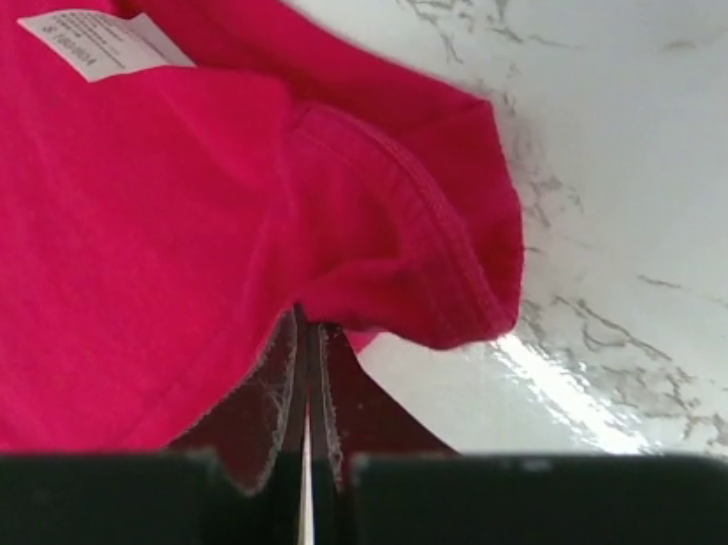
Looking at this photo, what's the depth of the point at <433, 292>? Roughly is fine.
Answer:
Roughly 0.16 metres
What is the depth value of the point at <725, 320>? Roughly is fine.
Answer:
Roughly 0.15 metres
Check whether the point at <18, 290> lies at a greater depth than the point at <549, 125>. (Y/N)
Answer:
Y
